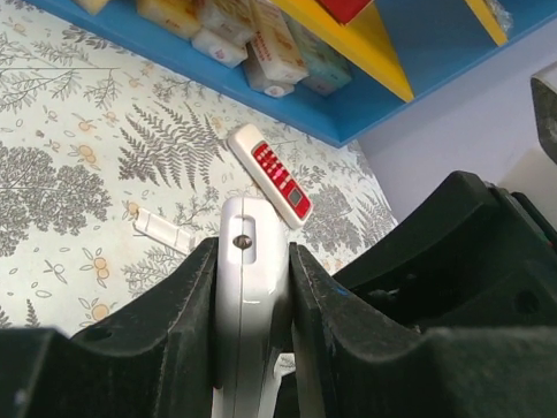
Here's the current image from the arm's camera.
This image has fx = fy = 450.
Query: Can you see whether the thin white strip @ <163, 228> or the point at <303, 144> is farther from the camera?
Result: the point at <303, 144>
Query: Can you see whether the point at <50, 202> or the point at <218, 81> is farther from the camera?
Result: the point at <218, 81>
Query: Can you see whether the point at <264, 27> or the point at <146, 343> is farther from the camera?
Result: the point at <264, 27>
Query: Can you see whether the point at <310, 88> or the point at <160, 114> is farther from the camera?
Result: the point at <310, 88>
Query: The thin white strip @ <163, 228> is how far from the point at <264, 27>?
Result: approx. 30.6 centimeters
